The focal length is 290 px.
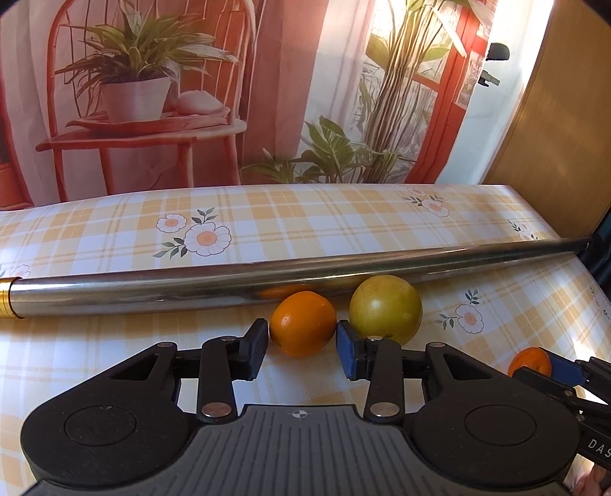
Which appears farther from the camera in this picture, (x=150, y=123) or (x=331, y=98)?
(x=331, y=98)

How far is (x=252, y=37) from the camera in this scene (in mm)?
377

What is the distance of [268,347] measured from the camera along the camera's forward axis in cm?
16.6

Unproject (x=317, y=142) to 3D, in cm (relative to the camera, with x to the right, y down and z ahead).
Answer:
(3.6, -24.1, 56.4)

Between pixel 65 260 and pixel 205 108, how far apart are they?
15.58 inches

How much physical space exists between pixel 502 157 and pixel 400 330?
557 millimetres

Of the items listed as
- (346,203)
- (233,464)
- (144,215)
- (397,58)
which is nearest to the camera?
(233,464)

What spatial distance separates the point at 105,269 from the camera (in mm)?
182

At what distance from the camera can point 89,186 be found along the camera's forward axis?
0.49m

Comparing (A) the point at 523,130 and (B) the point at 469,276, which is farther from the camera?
(A) the point at 523,130

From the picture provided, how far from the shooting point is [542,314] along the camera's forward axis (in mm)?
222

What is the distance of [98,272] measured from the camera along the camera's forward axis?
7.04 inches

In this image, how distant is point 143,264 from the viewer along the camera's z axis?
7.62 inches

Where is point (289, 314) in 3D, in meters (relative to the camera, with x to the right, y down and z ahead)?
(-0.005, 0.029, 0.144)

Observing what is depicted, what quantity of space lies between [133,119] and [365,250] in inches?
19.14

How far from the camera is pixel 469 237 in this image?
0.957ft

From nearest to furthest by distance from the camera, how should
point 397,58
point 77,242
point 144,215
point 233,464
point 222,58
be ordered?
point 233,464, point 77,242, point 144,215, point 222,58, point 397,58

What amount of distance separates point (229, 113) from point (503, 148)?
0.57m

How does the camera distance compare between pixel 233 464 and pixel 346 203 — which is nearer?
pixel 233 464

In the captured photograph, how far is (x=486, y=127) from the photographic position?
0.82m

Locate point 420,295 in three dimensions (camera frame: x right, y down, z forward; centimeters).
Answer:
(9.8, 3.0, 21.6)

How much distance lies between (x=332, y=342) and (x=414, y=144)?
0.57 metres

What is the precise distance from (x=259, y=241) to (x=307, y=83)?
394mm
